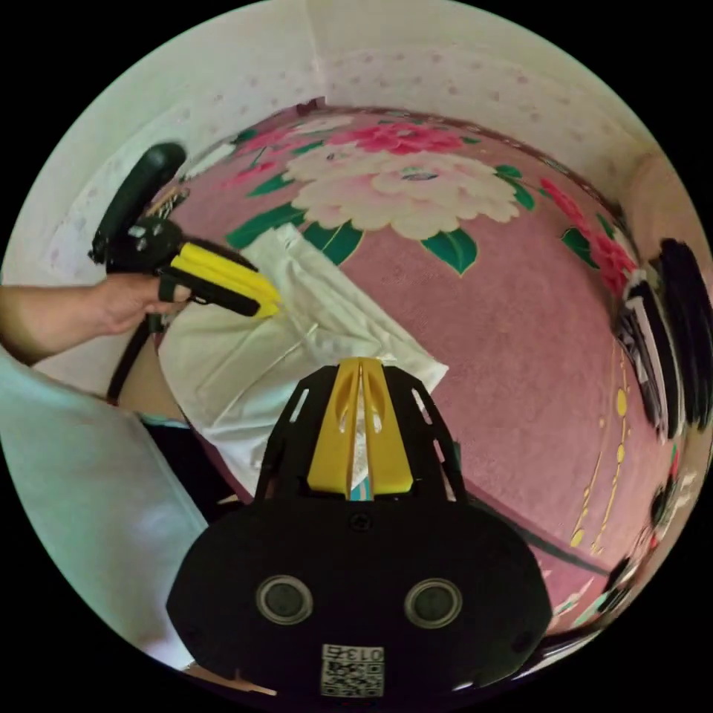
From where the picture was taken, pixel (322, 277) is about 35 cm away.
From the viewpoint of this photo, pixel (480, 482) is 25 cm away.
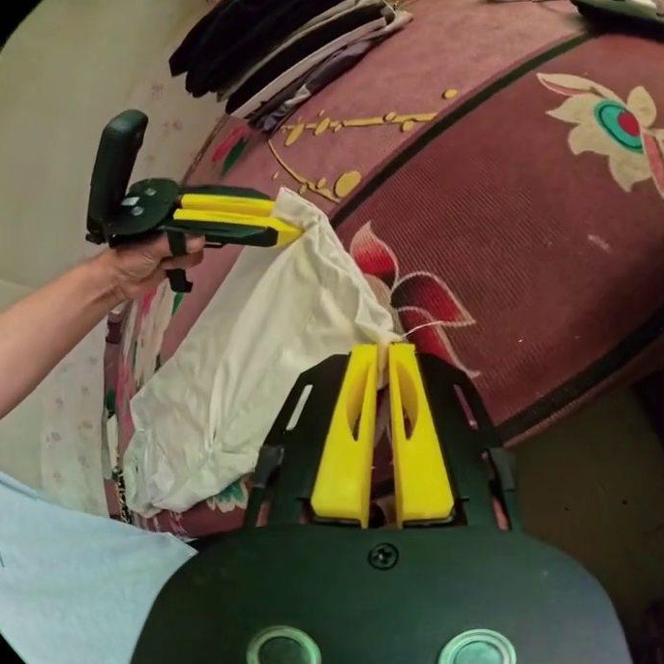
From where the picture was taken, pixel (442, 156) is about 24 cm away.
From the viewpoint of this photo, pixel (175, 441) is 53 cm away.
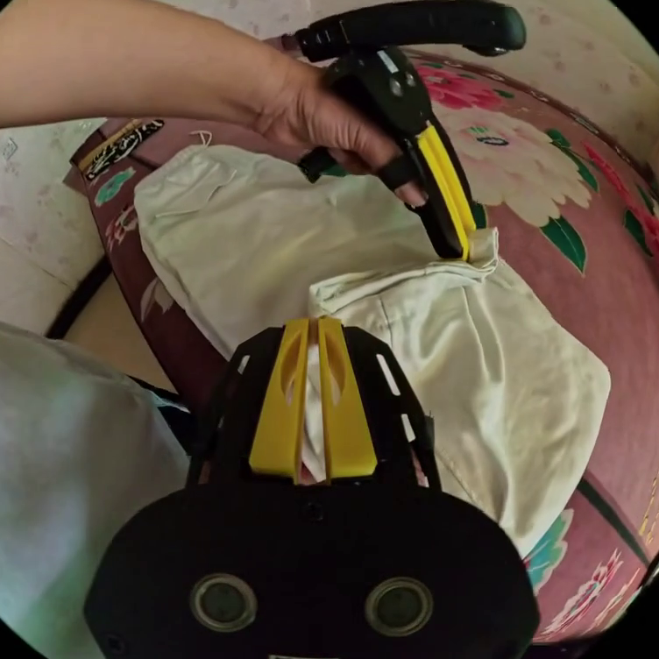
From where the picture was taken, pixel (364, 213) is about 33 cm away.
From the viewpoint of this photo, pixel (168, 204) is 38 cm away.
